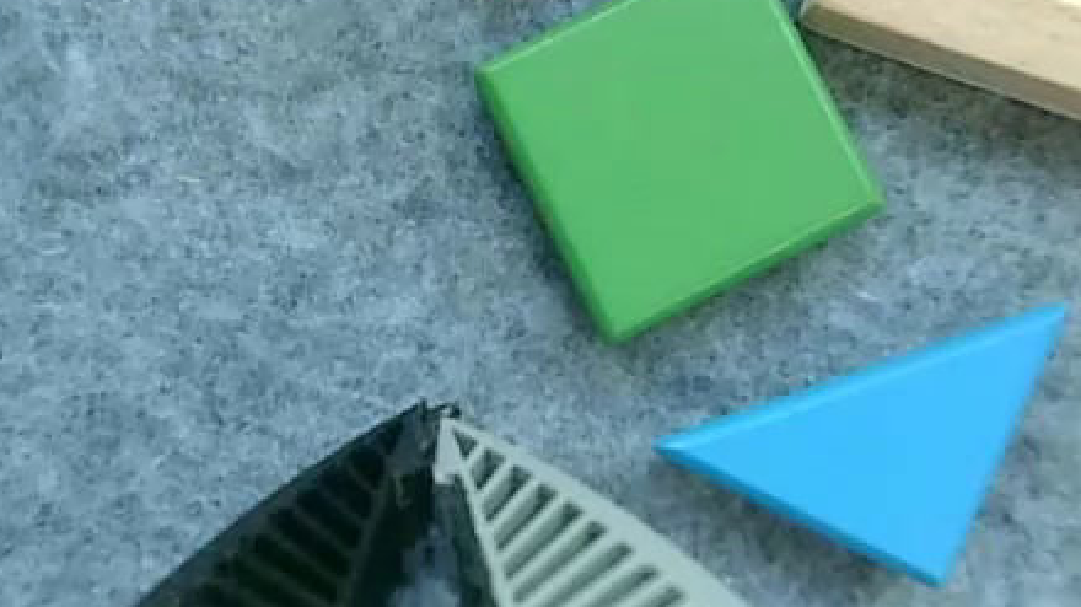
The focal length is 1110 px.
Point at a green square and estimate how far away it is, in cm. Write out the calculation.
Location: (676, 136)
Opposite edges: (541, 209), (816, 71)
Size in pixels = √((816 − 541)² + (209 − 71)²) = 308 px
Real size ≈ 3.5 cm
Distance from the camera = focal length × real size / size in pixels = 1110 × 3.5 / 308 = 12.6 cm
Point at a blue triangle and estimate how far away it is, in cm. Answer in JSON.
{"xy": [883, 455], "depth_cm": 12.3}
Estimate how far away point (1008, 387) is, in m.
0.122
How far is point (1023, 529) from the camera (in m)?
0.131
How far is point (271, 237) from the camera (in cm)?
13.7
